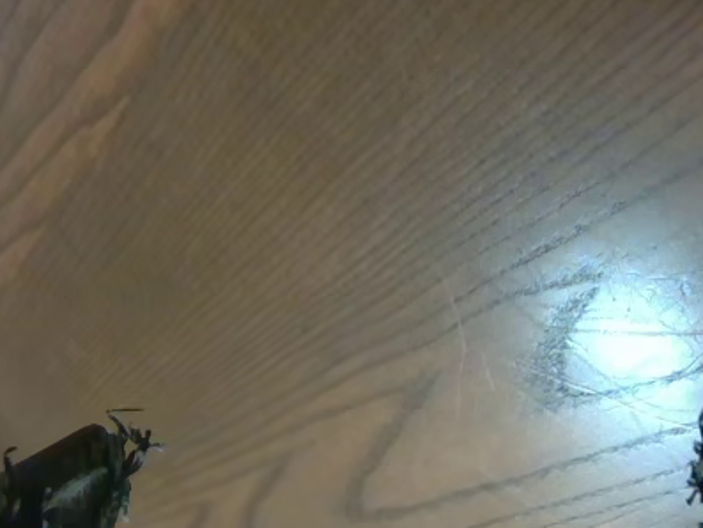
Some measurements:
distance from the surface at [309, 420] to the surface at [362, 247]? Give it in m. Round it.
~0.11 m
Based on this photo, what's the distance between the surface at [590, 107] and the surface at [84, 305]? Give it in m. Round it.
~0.28 m
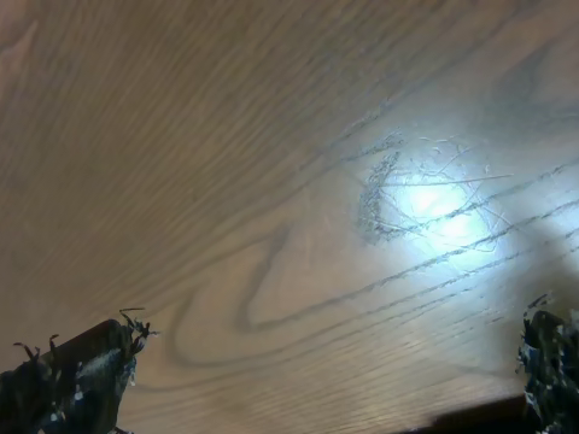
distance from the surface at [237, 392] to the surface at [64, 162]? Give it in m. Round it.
~0.24 m
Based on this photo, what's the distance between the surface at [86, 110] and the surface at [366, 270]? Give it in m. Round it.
~0.20 m
